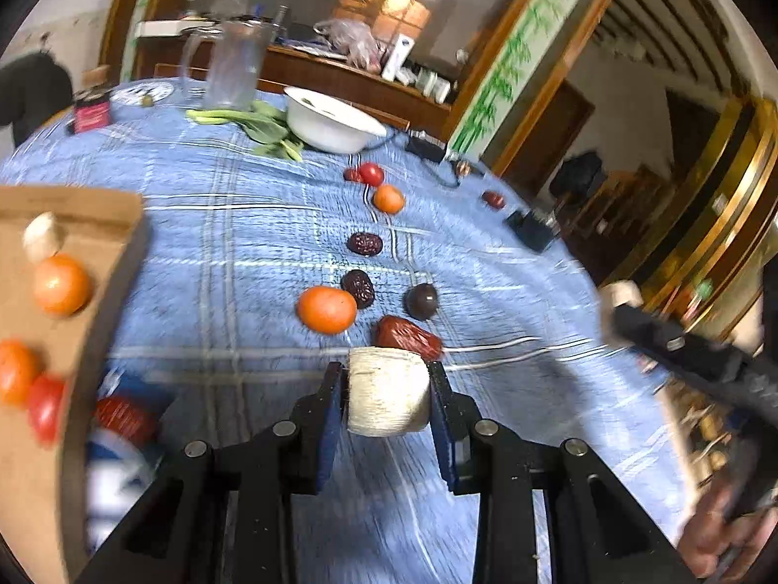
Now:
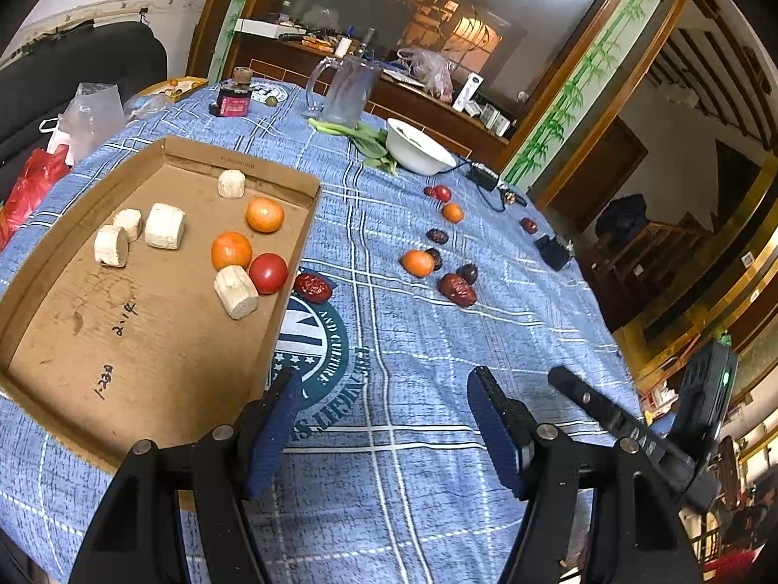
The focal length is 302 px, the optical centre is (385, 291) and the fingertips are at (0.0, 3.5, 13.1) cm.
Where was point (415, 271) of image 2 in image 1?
[324, 327]
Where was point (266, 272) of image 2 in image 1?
[43, 410]
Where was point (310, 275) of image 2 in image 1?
[122, 394]
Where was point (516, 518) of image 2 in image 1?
out of view
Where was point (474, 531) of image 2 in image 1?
out of view
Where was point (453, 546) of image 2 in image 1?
out of view
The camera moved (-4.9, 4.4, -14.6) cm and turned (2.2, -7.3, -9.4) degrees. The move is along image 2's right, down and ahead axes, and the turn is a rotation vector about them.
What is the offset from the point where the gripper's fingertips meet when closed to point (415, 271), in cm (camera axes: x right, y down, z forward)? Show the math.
In image 1: (324, 327)
Lens distortion: small
Corrected for the turn = (324, 327) rotated by (-2.2, 7.3, 9.4) degrees = (357, 331)
Shift in y = 331 - 271 = 60 px
Pixels from centre = 331 - 291 = 40 px
Depth = (focal length * move down - pixels from centre * move ahead) / shift = (302 * 4.4 - 40 * (-14.6)) / 60 = (1328.8 - (-584)) / 60 = 1912.8 / 60 = 31.9 cm
Right of the camera = (x - centre x) * depth / focal length = (415 - 385) * 31.9 / 302 = 3.2 cm
Down from the camera = (y - centre y) * depth / focal length = (271 - 291) * 31.9 / 302 = -2.1 cm
Offset = (right, down, depth) - fingertips = (3.2, -2.1, 31.9) - (0.0, 3.5, 13.1) = (3.2, -5.6, 18.8) cm
Would closing now pinch that exact spot? no
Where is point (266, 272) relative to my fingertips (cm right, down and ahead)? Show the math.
In image 1: (43, 410)
Lens distortion: too large to triangulate
Estimated depth ≈ 21.0 cm
Right of the camera ≈ -8.8 cm
Down from the camera ≈ -1.4 cm
Offset = (right, down, depth) - fingertips = (-8.8, -1.4, 21.0) - (0.0, 3.5, 13.1) = (-8.8, -4.9, 7.9) cm
Would closing now pinch that exact spot? no
